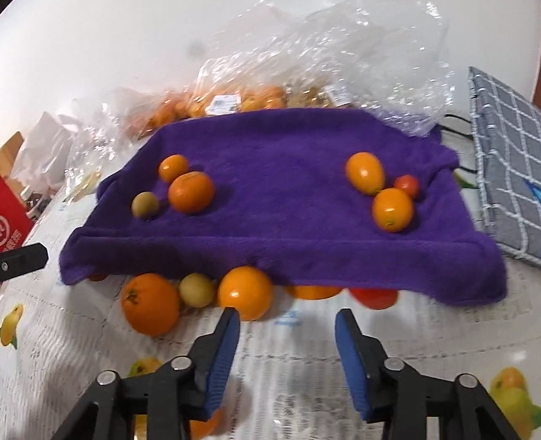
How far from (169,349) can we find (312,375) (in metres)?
0.096

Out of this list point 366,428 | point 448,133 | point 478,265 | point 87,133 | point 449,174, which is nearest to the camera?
point 366,428

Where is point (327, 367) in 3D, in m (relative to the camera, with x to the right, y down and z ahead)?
(0.032, 0.084, 0.129)

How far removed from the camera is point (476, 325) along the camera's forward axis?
4.83 inches

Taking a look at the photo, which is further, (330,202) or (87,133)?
(87,133)

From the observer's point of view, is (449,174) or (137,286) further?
(449,174)

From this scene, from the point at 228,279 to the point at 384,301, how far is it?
10.1 cm

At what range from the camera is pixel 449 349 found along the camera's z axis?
4.64 inches

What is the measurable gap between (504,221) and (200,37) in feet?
1.742

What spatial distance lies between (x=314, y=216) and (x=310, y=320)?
86mm

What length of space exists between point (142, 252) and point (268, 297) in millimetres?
100

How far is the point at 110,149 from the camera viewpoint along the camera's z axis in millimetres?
347

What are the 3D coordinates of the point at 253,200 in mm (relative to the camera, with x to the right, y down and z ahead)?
(-15, -17, 231)

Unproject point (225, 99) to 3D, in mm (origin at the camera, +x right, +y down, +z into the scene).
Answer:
(-73, -191, 375)

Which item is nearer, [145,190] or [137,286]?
[137,286]

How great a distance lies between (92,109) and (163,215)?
54.1 cm

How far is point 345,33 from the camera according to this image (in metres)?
0.275

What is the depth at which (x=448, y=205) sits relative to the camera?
16.6 centimetres

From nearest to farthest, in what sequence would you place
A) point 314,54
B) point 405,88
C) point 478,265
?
point 478,265
point 405,88
point 314,54

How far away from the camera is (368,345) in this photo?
8.1cm

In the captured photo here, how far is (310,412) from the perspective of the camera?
0.111 meters

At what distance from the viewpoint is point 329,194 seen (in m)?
0.221

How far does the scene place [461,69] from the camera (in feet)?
1.077
